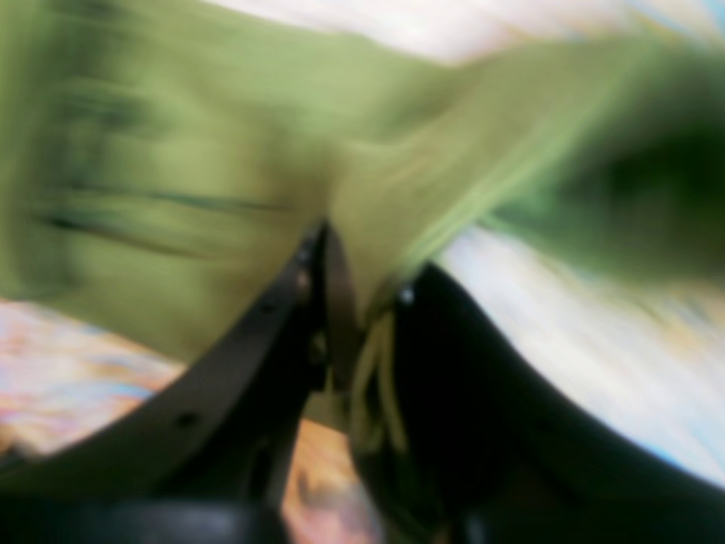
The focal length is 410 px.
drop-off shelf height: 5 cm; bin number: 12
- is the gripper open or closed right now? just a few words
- closed or nearly closed
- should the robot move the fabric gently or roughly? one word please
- gently
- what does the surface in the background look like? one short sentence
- it's a pale surface with blurry, multicoloured patches.
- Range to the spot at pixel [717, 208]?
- 0.157 m
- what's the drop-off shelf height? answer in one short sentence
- the drop-off shelf height is 5 cm.
